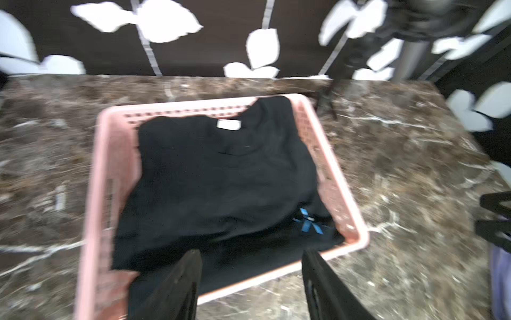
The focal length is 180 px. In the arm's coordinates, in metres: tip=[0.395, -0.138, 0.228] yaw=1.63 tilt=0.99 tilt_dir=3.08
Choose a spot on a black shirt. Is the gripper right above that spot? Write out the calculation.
Black shirt: at (215, 180)
Spot straight below the gripper: (231, 261)
Offset right in the picture ≈ -0.026 m
Offset up in the picture ≈ 0.102 m
Picture right, in the arm's axes = (cos(yaw), sin(yaw)) = (cos(1.63), sin(1.63)) = (-0.059, 0.998)
Picture up, in the arm's axes = (-sin(yaw), cos(yaw)) = (-0.998, -0.059)
Move = offset right × picture right + offset up × picture up = -0.026 × (-0.059, 0.998) + 0.102 × (-0.998, -0.059) = (-0.100, -0.032) m
Goal = tip + move = (0.395, -0.138) + (-0.100, -0.032) = (0.295, -0.170) m
Length of the move = √((-0.100)² + (-0.032)²) = 0.105 m
Lined up (within 0.02 m)? 0.105 ≥ 0.02, so no
